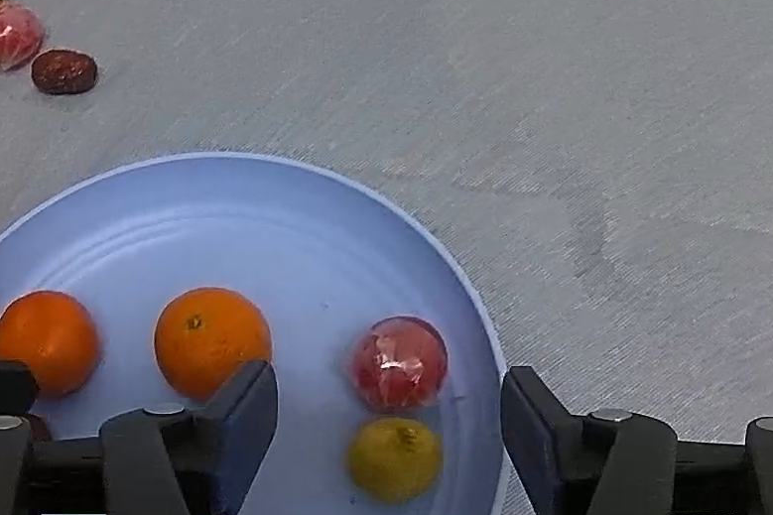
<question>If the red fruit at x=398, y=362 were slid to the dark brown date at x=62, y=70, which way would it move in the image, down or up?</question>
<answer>up</answer>
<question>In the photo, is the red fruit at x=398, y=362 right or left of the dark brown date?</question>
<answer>right</answer>
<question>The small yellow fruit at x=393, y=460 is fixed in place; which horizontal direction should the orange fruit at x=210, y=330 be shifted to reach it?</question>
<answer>right</answer>
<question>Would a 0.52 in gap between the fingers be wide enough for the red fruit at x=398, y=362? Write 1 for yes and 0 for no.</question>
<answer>0</answer>
